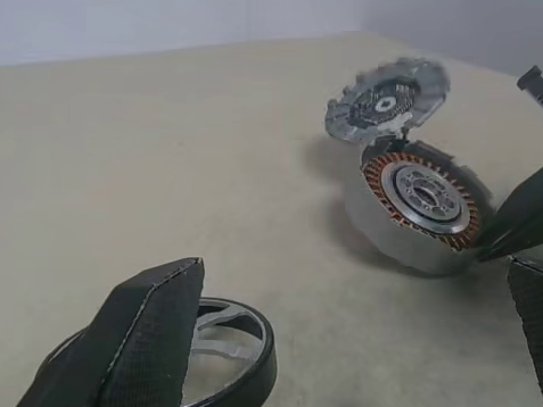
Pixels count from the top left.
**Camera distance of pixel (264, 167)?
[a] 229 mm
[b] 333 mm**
[b] 333 mm

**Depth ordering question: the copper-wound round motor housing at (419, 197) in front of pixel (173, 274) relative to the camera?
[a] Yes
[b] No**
[b] No

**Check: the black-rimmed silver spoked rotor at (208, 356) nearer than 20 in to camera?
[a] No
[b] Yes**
[b] Yes

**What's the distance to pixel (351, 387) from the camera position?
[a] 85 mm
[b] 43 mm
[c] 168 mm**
[c] 168 mm

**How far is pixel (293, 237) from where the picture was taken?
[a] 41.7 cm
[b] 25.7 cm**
[b] 25.7 cm

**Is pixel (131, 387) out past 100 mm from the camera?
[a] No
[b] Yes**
[a] No

